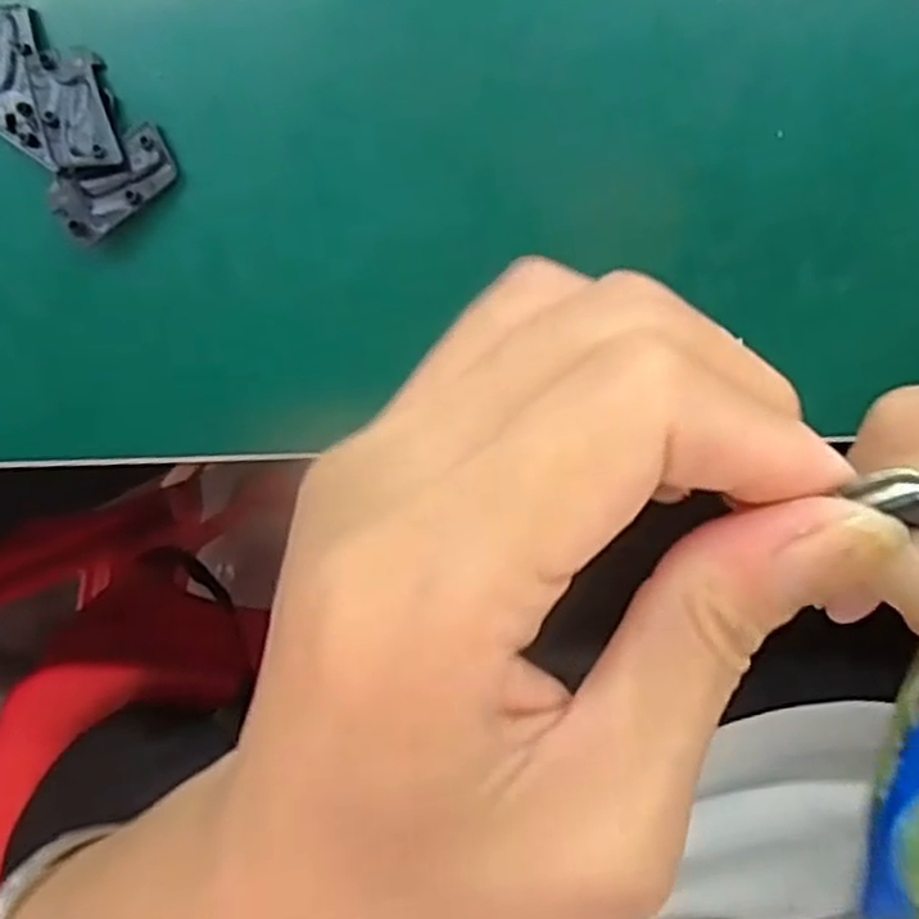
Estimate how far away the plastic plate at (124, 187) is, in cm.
22.5
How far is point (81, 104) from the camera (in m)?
0.220
